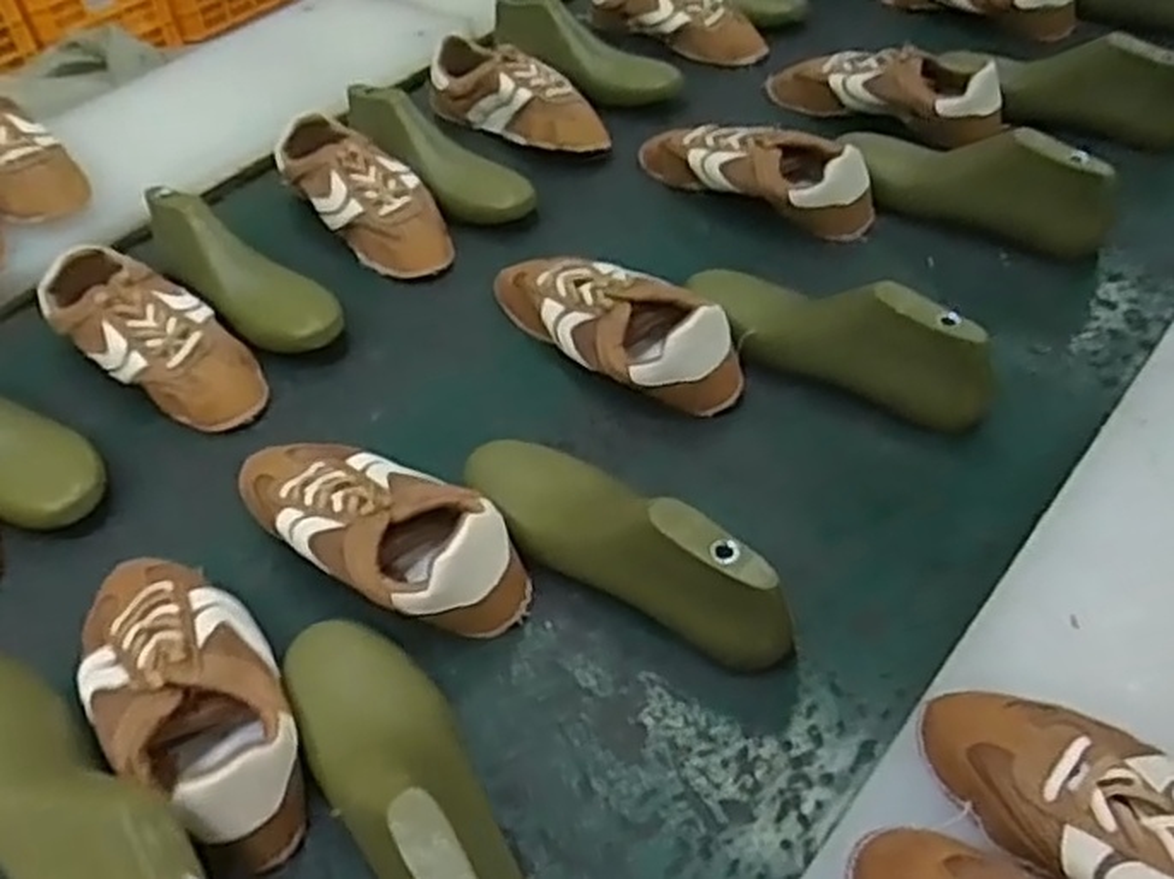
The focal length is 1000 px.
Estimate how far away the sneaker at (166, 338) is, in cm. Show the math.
Edge pixels: (50, 265), (265, 409)
True size across the line of sight ~ 21.9 cm
Size in pixels = sqrt((265 - 50)**2 + (409 - 265)**2) = 259 px
Distance from the camera = focal length * true size / size in pixels = 1000 * 21.9 / 259 = 84.6 cm
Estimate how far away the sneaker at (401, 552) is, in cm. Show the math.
Edge pixels: (237, 477), (531, 588)
True size across the line of sight ~ 21.5 cm
Size in pixels = sqrt((531 - 237)**2 + (588 - 477)**2) = 314 px
Distance from the camera = focal length * true size / size in pixels = 1000 * 21.5 / 314 = 68.5 cm
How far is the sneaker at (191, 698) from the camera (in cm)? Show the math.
Edge pixels: (121, 562), (268, 873)
True size across the line of sight ~ 20.9 cm
Size in pixels = sqrt((268 - 121)**2 + (873 - 562)**2) = 344 px
Distance from the camera = focal length * true size / size in pixels = 1000 * 20.9 / 344 = 60.8 cm
